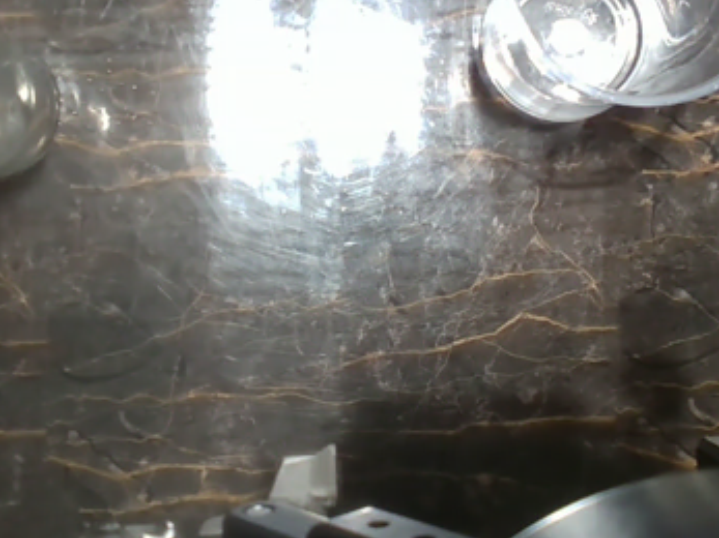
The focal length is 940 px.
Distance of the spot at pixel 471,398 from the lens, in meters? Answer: 0.428 meters from the camera.
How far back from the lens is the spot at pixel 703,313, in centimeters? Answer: Looks like 42.7 centimeters.
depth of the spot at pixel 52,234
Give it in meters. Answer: The camera is 0.423 meters from the spot at pixel 52,234.
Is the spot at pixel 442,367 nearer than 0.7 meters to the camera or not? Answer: yes
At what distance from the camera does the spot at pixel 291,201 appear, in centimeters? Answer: That's 42.3 centimeters.
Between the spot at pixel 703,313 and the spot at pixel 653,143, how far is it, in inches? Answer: Straight line: 3.1 inches.
